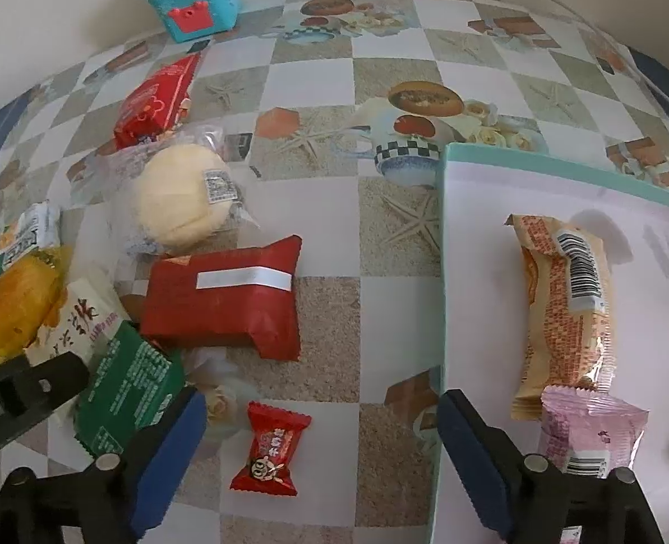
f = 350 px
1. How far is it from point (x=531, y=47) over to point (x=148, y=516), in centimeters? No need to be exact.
41 centimeters
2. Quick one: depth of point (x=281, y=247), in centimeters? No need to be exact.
16 centimeters
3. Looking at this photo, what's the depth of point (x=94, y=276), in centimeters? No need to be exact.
18 centimeters
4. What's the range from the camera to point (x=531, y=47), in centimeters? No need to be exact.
25 centimeters
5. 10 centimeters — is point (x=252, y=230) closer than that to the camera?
no
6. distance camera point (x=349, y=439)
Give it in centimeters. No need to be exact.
15 centimeters
